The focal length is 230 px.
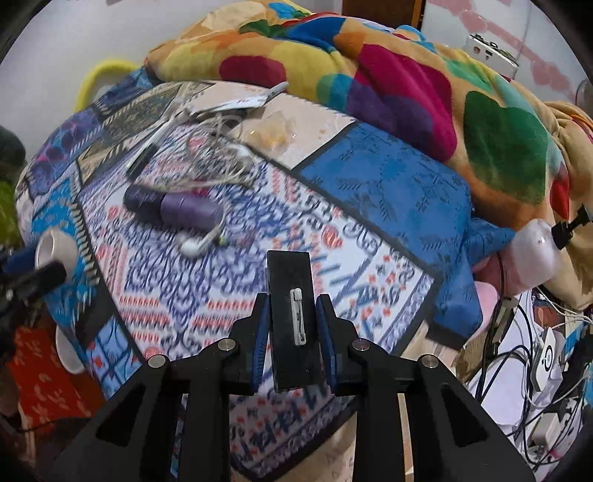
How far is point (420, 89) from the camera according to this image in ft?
0.641

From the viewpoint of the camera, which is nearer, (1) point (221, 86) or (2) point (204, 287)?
(2) point (204, 287)

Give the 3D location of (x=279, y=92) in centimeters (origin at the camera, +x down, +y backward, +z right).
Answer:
(-18.7, -23.4, -1.2)

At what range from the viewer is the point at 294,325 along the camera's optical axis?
112 millimetres

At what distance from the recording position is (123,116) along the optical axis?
0.913ft

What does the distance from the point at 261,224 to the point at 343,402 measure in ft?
0.404

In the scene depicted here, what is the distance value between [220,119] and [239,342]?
0.228m

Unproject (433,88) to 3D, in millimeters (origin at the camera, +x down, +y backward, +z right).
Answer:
(-199, -194, 182)

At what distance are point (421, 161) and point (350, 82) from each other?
0.509 ft

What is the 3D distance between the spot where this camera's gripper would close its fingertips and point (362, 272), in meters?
0.048

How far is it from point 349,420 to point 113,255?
20.8 cm

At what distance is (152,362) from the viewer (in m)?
0.062

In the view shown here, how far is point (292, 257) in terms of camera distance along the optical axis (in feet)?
0.429

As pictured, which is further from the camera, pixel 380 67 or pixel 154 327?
pixel 380 67

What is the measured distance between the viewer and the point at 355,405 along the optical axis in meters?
0.100

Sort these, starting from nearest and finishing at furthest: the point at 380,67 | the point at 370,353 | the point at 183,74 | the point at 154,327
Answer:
the point at 370,353, the point at 154,327, the point at 380,67, the point at 183,74

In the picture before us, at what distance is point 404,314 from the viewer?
122mm

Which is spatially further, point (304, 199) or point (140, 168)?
point (140, 168)

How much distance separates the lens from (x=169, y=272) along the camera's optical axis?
141 millimetres

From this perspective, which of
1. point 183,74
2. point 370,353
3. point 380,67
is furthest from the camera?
point 183,74

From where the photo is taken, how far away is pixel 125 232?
158 mm

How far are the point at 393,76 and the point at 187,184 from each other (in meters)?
0.269

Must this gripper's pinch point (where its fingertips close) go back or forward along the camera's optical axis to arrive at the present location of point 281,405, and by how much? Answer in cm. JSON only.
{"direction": "back", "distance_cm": 2.6}

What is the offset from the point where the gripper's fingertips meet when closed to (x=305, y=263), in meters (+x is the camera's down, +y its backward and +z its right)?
(-0.026, -0.001, 0.008)

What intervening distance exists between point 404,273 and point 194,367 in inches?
5.06

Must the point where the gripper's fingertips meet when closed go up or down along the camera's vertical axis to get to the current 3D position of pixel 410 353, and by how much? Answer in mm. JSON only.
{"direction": "down", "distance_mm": 27}

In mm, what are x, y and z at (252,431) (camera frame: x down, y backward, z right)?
(104, -96, -21)
